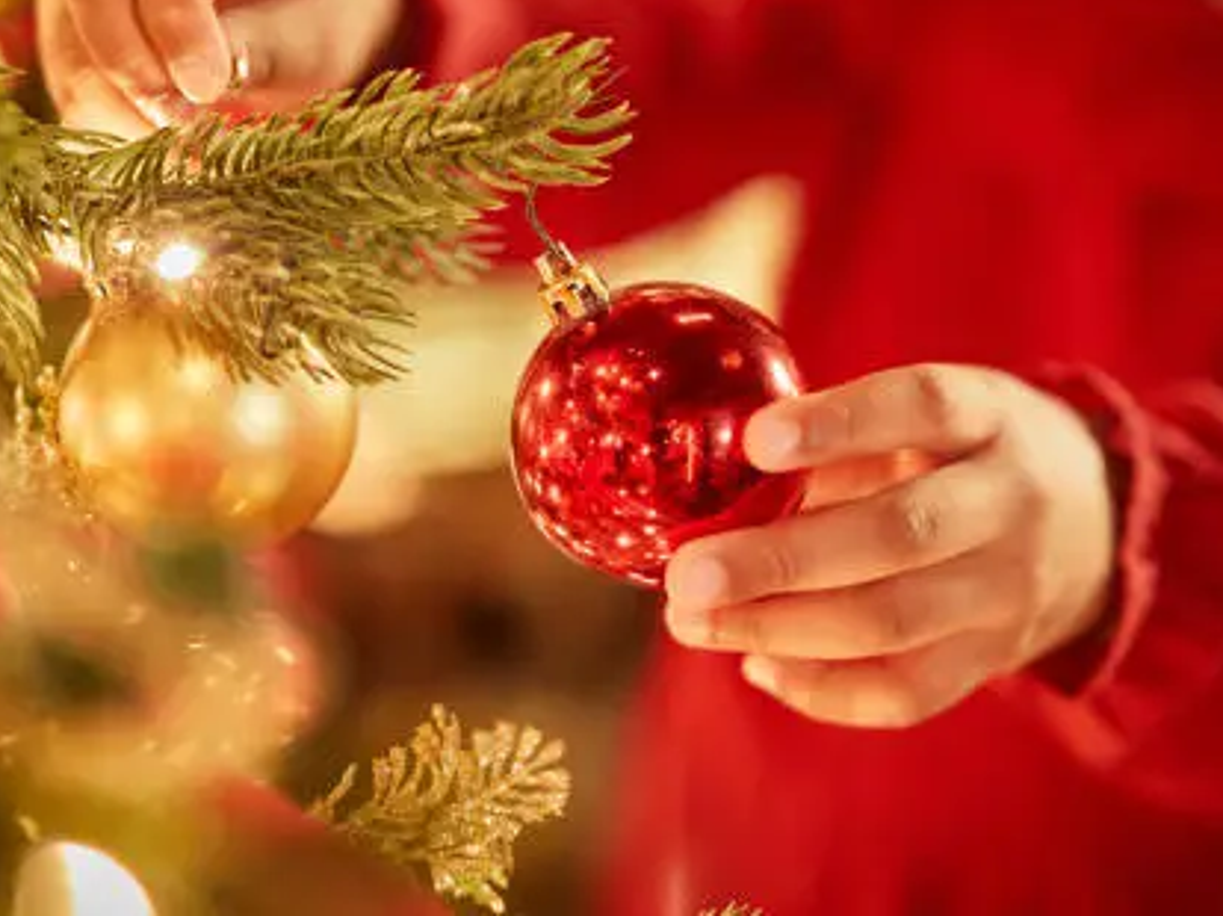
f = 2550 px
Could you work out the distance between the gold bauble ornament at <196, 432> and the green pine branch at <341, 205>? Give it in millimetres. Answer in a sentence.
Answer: The distance from the gold bauble ornament at <196, 432> to the green pine branch at <341, 205> is 57 millimetres.
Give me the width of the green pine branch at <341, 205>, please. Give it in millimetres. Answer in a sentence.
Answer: In reality, the green pine branch at <341, 205> is 58 millimetres wide.
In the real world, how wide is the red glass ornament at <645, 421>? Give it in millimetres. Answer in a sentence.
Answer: Measured across, the red glass ornament at <645, 421> comes to 59 millimetres.
